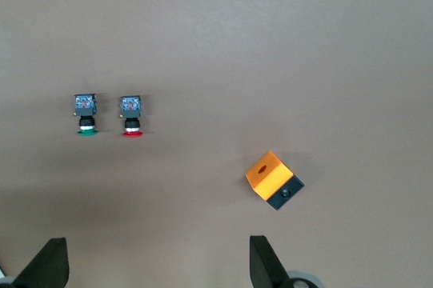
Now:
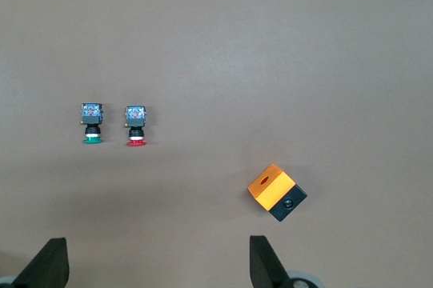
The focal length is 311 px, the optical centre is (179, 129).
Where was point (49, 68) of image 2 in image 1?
[36, 57]
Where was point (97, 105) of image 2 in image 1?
[90, 96]
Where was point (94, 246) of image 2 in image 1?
[95, 232]
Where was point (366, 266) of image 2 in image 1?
[357, 244]
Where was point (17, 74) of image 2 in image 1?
[2, 64]
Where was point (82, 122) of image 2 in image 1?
[75, 114]
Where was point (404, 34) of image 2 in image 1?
[414, 14]
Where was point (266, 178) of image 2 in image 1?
[264, 166]
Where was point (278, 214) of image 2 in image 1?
[275, 203]
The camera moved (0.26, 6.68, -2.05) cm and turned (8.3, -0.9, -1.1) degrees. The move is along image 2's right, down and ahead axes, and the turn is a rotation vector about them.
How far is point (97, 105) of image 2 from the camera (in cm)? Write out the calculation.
Same point in image 1: (90, 96)
Lens distortion: small
Without the rotation = (90, 96) rotated by (-8.3, 0.9, 1.1) degrees = (96, 140)
Disparity in y = 140 - 105 = 35 px
Pixels from centre = 140 - 129 = 11 px
Depth = (focal length * move down - pixels from centre * move ahead) / disparity = (311 * 6.68 - 11 * (-2.05)) / 35 = (2077.48 - (-22.55)) / 35 = 2100.03 / 35 = 60.0 cm
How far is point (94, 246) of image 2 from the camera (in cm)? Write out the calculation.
Same point in image 1: (95, 232)
Lens distortion: small
Without the rotation = (95, 232) rotated by (-8.3, 0.9, 1.1) degrees = (93, 283)
Disparity in y = 283 - 246 = 37 px
Pixels from centre = 283 - 129 = 154 px
Depth = (focal length * move down - pixels from centre * move ahead) / disparity = (311 * 6.68 - 154 * (-2.05)) / 37 = (2077.48 - (-315.7)) / 37 = 2393.18 / 37 = 64.7 cm
